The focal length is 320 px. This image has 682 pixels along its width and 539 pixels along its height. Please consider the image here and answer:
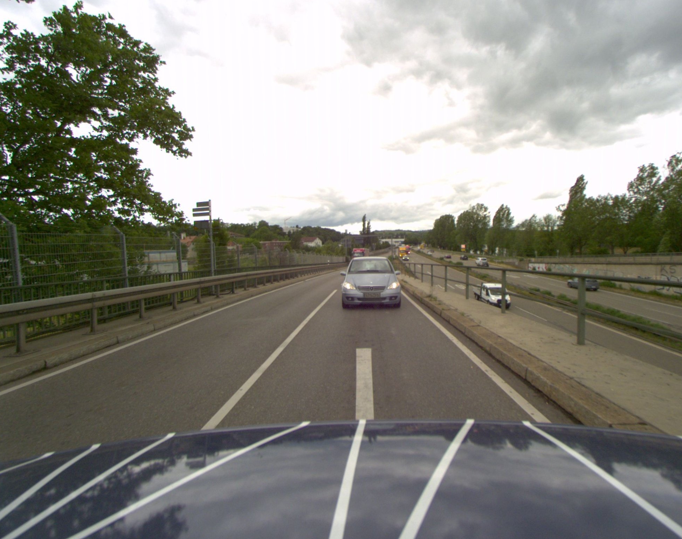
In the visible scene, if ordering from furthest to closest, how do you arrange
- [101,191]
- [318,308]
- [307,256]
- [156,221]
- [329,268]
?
1. [329,268]
2. [307,256]
3. [156,221]
4. [101,191]
5. [318,308]

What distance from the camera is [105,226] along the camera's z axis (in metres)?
10.0

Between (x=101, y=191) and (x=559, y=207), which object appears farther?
(x=559, y=207)

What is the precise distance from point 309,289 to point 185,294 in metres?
8.12

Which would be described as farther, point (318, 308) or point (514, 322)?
point (318, 308)

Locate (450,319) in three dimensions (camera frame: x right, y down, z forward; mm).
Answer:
(2580, 1175, 7358)

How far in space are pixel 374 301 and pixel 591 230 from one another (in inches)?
2502

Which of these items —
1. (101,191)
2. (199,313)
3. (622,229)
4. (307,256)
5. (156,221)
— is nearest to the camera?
(199,313)

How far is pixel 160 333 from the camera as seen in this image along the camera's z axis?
763 cm

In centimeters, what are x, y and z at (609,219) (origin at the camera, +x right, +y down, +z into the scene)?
(4576, -837, 5095)

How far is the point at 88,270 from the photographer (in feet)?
31.2

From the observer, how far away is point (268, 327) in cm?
787

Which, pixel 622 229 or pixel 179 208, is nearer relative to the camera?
pixel 179 208

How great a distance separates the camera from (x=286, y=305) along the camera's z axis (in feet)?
37.7

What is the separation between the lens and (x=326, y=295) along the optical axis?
1391cm

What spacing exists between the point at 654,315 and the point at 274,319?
116ft

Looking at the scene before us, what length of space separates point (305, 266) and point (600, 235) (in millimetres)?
53158

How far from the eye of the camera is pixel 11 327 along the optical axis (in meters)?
5.12

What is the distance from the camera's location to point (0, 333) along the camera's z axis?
4925 mm

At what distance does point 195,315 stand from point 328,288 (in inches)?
345

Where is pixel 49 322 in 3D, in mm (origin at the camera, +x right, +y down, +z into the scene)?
(-4770, 861, 5632)

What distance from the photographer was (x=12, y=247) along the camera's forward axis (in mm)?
7197

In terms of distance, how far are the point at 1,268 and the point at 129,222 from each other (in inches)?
194
